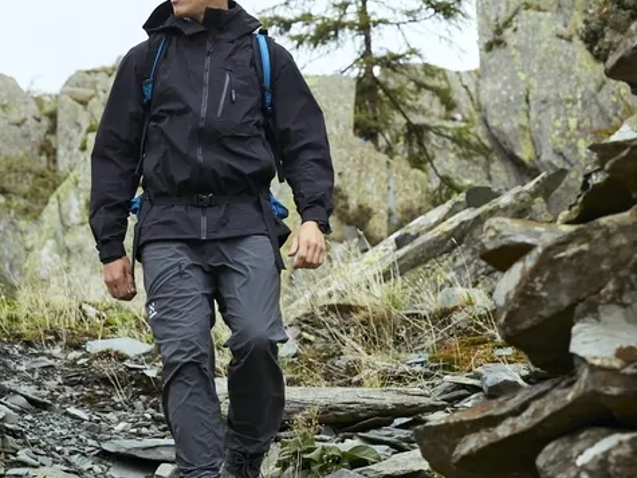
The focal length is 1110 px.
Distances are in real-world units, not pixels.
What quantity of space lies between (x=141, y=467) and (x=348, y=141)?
1834 centimetres

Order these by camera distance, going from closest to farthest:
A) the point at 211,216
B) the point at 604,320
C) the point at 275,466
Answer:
1. the point at 604,320
2. the point at 211,216
3. the point at 275,466

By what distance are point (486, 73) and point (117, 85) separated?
2268 cm

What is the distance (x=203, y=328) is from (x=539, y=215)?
6045 mm

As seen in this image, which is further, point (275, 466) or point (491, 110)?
point (491, 110)

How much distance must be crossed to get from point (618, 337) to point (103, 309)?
28.9 feet

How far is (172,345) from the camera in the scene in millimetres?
5069

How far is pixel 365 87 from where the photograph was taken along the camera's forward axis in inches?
978

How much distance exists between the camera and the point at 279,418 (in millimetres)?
5570

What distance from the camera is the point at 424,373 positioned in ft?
27.2

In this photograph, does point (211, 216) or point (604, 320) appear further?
point (211, 216)

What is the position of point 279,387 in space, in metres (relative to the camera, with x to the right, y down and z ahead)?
(-0.19, 0.72, 5.41)

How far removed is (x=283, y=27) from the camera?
23.2 m

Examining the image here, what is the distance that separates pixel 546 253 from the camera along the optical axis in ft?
10.1

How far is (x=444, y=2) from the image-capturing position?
23.9m

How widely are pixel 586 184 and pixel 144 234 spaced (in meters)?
2.34

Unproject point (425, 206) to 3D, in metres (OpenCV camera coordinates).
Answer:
(2.35, -0.72, 24.39)

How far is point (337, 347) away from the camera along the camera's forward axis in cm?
934

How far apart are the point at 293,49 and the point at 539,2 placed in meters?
7.37

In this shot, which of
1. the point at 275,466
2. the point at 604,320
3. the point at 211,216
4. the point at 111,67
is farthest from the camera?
the point at 111,67

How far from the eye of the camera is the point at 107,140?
5.50 meters

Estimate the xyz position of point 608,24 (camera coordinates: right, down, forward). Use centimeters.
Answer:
(162, -119, 624)
